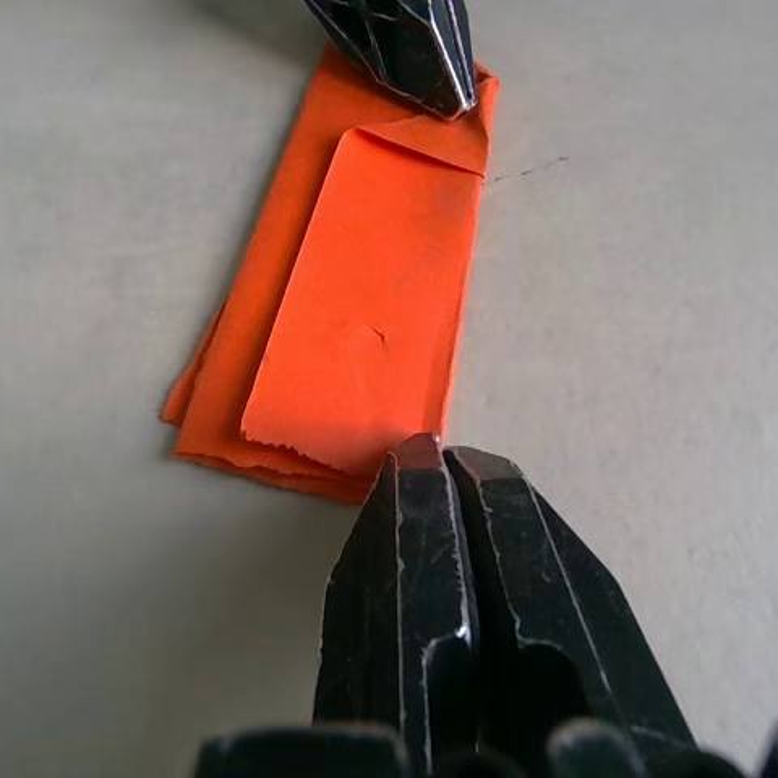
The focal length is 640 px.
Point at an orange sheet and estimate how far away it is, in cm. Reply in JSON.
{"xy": [321, 365], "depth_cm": 11.2}
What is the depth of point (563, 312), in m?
0.12
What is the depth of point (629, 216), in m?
0.14
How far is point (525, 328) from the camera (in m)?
0.12
